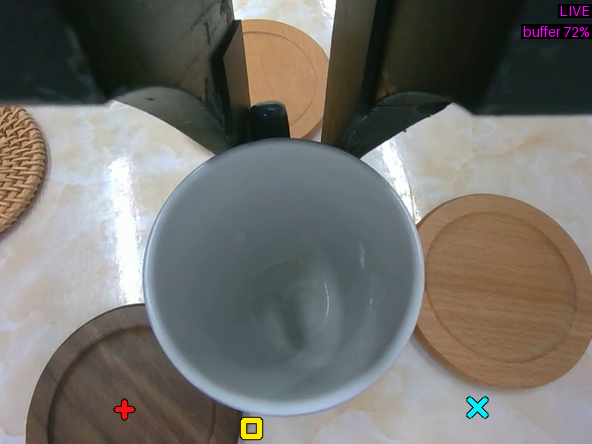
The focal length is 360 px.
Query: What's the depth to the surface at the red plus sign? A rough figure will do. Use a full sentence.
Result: Relative to the camera, the surface at the red plus sign sits at a depth of 152 mm.
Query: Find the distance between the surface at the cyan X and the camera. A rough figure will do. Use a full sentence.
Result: Relative to the camera, the surface at the cyan X sits at a depth of 157 mm.
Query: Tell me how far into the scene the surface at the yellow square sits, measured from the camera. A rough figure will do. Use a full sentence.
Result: The depth of the surface at the yellow square is 155 mm.
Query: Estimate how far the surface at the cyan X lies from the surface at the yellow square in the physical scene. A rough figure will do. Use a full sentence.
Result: The actual distance between the surface at the yellow square and the surface at the cyan X is close to 99 mm.
